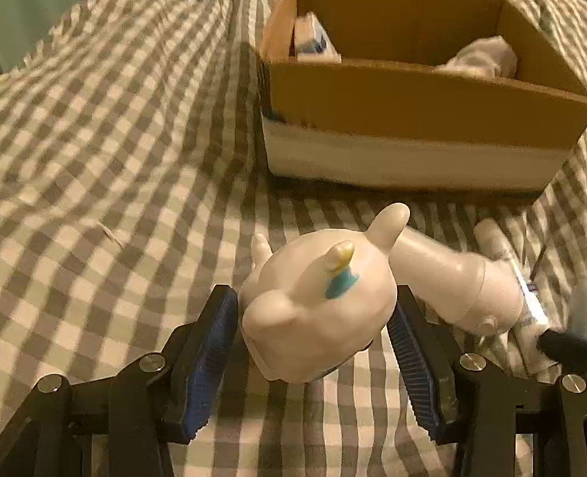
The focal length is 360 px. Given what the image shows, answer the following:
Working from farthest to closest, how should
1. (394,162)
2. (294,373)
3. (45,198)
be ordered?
(394,162) > (45,198) > (294,373)

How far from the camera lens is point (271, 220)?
22.8 centimetres

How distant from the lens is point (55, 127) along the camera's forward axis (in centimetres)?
17.7

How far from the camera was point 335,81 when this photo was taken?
17.5 cm

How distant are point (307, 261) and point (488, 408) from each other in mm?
61

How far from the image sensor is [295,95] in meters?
0.185

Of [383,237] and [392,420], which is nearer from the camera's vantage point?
[383,237]

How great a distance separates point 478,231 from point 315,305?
190mm

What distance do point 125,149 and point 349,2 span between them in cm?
24.4

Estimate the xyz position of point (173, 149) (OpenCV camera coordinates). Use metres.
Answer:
(-0.081, -0.058, 0.227)

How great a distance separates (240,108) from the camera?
271 mm

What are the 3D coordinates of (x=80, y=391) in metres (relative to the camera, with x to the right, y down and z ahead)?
(-0.054, 0.039, 0.074)

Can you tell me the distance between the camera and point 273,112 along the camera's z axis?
0.196 meters

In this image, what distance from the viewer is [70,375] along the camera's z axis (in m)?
0.109

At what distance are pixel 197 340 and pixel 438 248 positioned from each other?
14.6cm

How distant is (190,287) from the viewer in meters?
0.162

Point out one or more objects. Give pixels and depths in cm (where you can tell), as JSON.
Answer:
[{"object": "tube", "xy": [518, 276]}, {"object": "white bottle", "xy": [453, 281], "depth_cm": 18.4}, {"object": "white unicorn toy", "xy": [318, 311], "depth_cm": 9.7}, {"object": "checkered blanket", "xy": [78, 165], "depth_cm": 17.5}]

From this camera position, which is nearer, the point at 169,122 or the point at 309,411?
the point at 309,411
